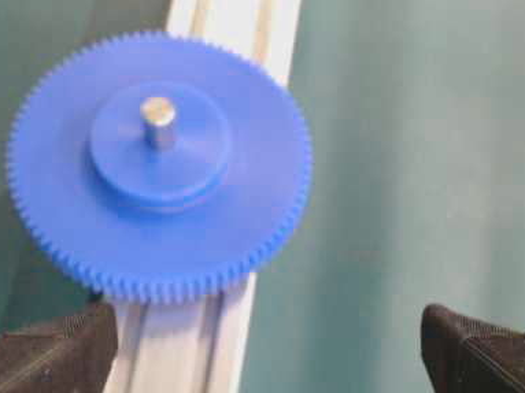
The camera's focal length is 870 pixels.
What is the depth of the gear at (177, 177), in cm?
35.2
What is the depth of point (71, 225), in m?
0.334
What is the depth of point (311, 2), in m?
0.466
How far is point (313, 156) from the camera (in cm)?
42.3
